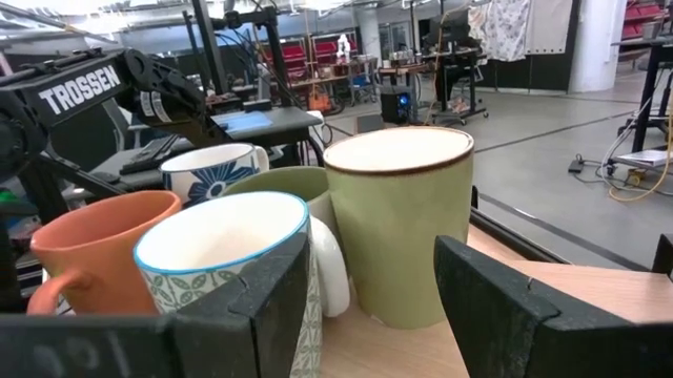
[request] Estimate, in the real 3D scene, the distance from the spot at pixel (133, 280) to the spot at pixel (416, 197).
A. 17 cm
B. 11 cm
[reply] A
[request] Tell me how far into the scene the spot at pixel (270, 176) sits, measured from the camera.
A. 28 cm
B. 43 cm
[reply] A
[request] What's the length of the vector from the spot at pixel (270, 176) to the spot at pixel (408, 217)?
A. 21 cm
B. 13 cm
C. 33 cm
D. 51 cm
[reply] B
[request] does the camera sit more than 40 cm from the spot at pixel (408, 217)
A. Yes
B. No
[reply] B
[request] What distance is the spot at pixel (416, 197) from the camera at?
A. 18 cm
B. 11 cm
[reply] A
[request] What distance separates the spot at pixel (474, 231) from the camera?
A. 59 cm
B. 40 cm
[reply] A
